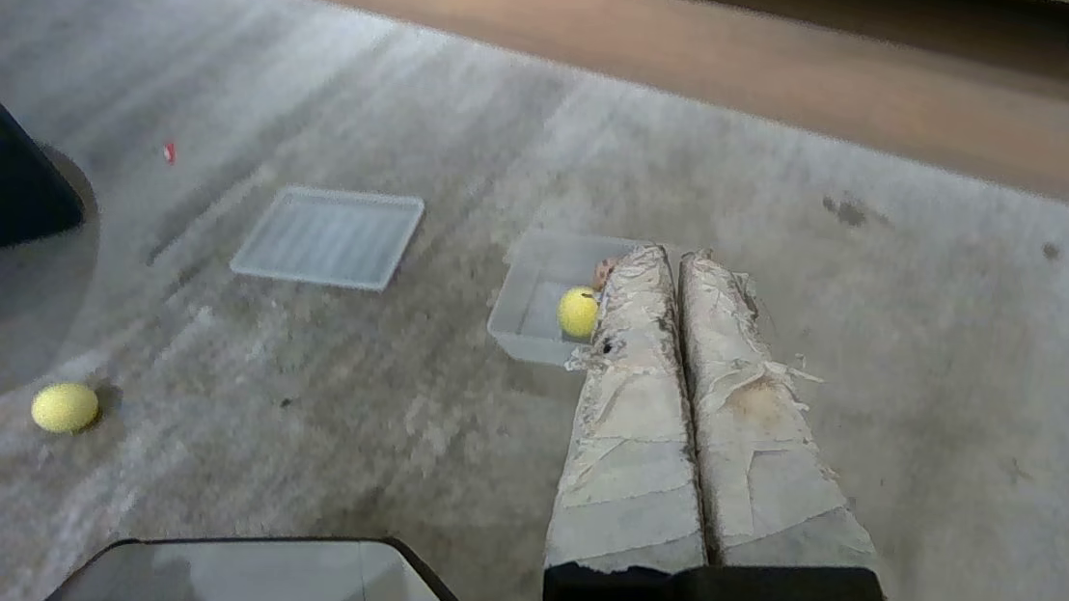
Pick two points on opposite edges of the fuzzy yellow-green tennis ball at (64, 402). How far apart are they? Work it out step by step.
Real size ≈ 6.5 cm
Endpoints: (64, 383), (64, 432)
Size in the image = 432 - 383 = 49 px
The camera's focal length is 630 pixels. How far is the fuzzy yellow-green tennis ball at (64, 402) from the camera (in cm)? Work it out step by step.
Depth = focal length × real size / size in the image = 630 × 6.5 / 49 = 83.6 cm
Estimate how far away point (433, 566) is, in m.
0.724
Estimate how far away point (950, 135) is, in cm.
105.1
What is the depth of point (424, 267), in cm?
97.3
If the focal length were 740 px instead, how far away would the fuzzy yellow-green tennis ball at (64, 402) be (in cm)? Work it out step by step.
Depth = focal length × real size / size in the image = 740 × 6.5 / 49 = 98.2 cm
